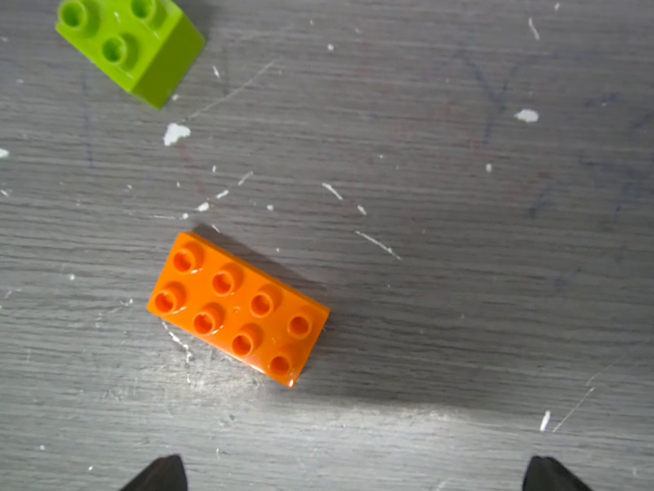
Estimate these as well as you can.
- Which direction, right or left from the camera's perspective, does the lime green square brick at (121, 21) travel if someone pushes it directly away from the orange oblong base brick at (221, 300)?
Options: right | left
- left
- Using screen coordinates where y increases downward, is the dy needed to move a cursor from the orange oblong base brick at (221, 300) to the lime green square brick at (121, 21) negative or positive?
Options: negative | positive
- negative
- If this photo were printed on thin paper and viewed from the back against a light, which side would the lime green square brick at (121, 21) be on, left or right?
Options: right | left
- right
